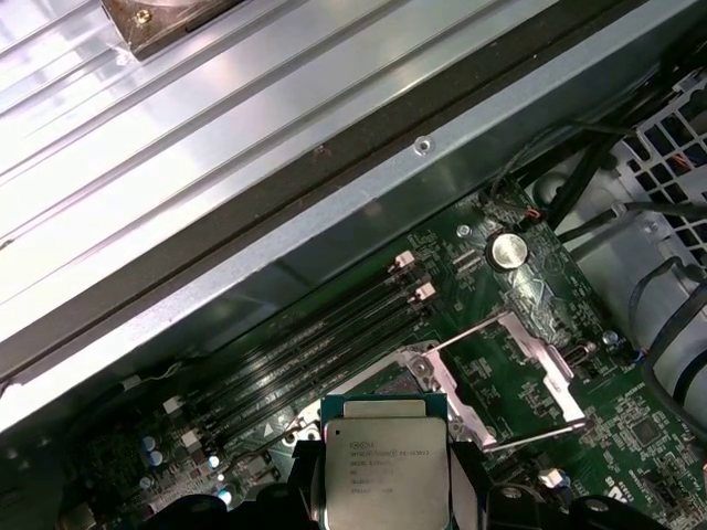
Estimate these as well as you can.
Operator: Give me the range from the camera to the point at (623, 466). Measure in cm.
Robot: Its depth is about 23 centimetres.
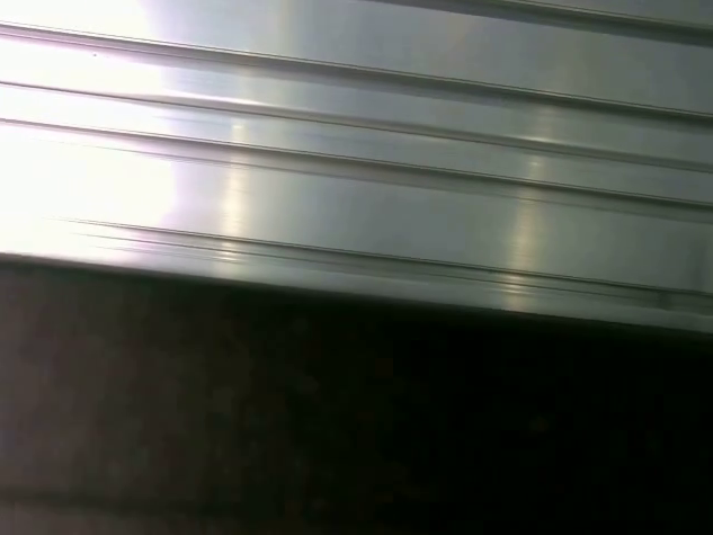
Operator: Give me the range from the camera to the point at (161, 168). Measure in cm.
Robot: Its depth is about 20 centimetres.
